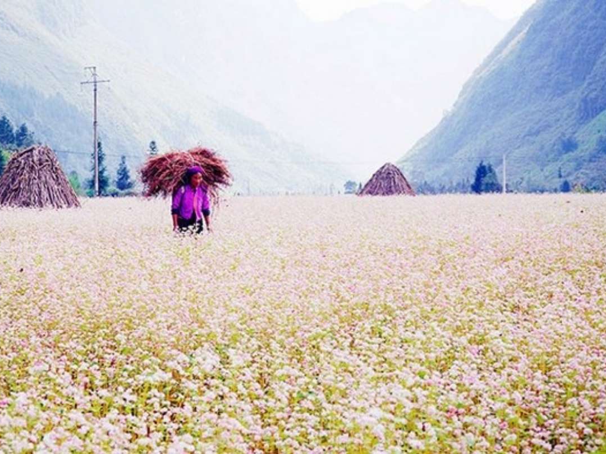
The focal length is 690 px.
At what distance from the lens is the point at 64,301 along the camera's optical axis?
8.02 meters

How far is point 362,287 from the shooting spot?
9.07m

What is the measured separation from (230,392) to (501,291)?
500 centimetres

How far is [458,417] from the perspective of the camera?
5.16 meters

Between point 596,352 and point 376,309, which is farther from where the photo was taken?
point 376,309

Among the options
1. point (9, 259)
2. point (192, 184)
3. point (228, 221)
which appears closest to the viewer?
point (9, 259)

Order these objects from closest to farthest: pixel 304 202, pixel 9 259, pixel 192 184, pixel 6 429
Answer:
pixel 6 429
pixel 9 259
pixel 192 184
pixel 304 202

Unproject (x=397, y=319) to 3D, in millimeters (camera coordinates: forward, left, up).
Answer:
(7928, -1078, -1061)

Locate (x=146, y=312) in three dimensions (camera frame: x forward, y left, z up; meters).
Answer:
(7.65, 1.75, -0.96)

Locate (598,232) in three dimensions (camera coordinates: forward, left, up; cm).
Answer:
(1524, -640, -12)

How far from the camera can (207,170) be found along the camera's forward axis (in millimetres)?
15880

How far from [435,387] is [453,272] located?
5.47m

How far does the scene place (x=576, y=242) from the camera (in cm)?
1355

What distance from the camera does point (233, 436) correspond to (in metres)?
4.21

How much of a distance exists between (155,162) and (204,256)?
17.0 feet

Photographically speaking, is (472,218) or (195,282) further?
(472,218)

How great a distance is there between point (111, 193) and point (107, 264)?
1990 inches

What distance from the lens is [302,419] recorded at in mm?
5150

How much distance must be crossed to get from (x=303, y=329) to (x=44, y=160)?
21.9 metres

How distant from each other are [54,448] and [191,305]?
4.01m

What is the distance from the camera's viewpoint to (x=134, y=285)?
8672 millimetres

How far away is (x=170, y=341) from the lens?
259 inches

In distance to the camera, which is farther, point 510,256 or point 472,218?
point 472,218
